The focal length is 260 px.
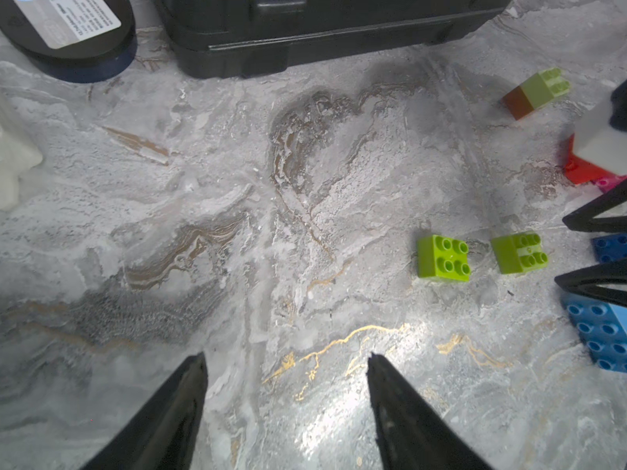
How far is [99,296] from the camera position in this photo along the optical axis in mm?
149

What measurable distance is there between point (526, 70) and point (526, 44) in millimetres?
47

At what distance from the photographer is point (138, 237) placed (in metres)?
0.162

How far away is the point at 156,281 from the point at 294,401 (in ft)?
0.378

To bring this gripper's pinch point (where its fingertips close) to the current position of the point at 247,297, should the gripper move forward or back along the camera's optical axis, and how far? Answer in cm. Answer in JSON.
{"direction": "forward", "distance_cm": 8.2}

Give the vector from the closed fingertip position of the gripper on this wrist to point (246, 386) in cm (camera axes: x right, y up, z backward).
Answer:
(-3.4, -4.4, -7.0)

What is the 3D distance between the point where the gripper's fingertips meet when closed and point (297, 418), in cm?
10.1

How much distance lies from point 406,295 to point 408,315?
1.4 centimetres

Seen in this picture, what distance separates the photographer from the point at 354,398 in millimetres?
191

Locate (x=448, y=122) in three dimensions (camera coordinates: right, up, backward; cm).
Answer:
(13.9, 11.1, -28.6)

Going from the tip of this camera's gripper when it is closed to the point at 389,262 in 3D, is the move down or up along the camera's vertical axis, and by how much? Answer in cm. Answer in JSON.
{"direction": "up", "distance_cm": 2.6}

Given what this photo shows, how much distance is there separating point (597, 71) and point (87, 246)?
65.1 cm

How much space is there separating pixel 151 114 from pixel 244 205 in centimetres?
9.5

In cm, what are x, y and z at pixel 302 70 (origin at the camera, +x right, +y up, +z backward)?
(-1.1, 14.3, -23.9)

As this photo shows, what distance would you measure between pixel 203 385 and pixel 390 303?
157 mm

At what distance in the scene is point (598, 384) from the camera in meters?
0.270

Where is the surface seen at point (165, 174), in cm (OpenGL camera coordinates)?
(-10.6, 4.1, -17.7)

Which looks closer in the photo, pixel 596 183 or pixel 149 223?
pixel 149 223

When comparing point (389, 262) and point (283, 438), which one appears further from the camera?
point (389, 262)

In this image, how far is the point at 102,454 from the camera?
0.177ft

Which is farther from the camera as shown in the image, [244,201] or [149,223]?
[244,201]

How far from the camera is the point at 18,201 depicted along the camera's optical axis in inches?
5.63

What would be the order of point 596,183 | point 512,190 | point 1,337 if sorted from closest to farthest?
point 1,337
point 512,190
point 596,183

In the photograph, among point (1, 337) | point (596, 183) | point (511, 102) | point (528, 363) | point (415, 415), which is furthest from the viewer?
point (596, 183)

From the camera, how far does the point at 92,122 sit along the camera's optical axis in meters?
0.167

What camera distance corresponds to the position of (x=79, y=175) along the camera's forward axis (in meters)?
0.158

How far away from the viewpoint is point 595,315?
0.259m
